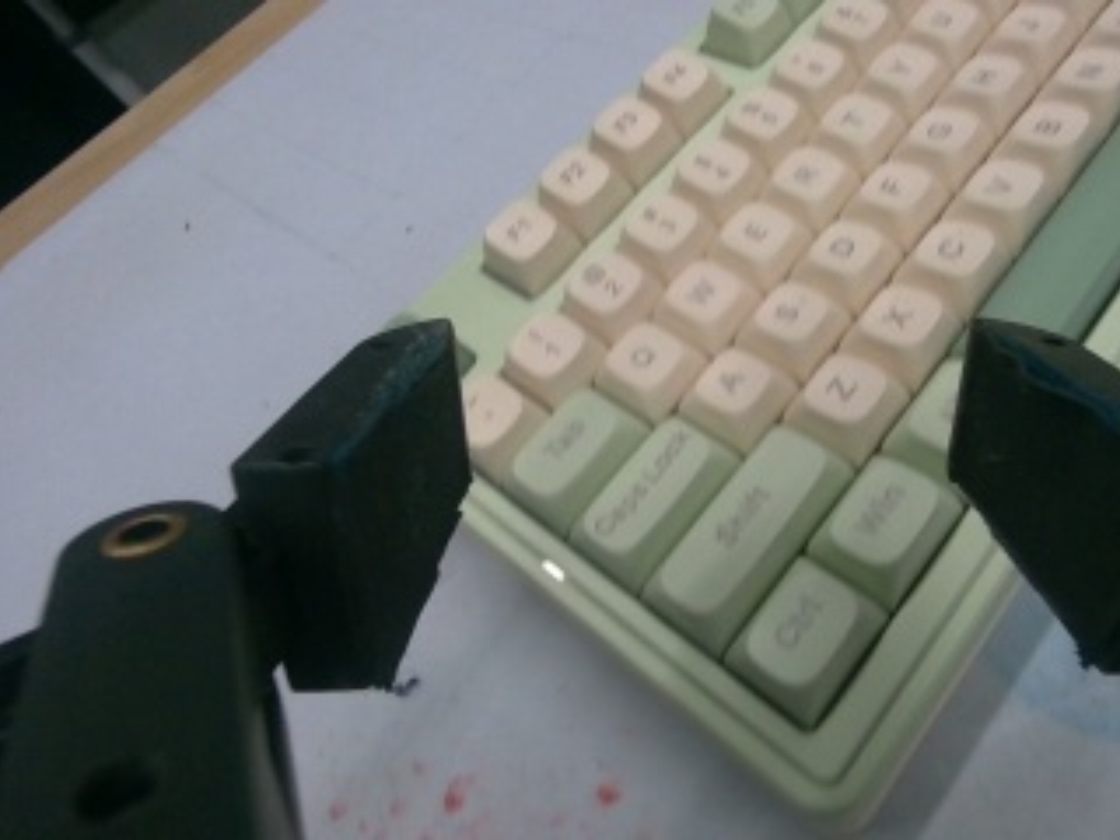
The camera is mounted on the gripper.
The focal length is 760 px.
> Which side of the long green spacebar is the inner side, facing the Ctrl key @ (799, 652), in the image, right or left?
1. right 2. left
2
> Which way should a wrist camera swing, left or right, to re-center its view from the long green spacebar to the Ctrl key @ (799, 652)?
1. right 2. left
2
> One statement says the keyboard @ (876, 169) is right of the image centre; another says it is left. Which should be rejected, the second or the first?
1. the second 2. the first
1
